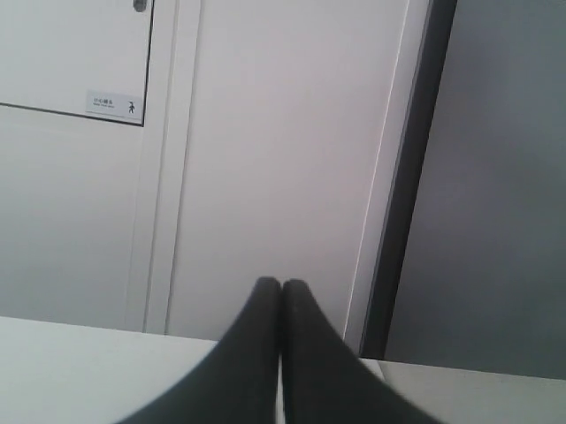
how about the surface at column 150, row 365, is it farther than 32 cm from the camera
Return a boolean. true
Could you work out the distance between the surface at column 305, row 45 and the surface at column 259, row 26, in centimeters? 12.7 cm
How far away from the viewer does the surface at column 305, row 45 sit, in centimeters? 112.0 cm
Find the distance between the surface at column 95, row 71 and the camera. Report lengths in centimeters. 116.9 cm
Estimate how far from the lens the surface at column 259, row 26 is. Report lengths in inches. 44.2 in
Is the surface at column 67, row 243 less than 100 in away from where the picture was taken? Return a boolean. true
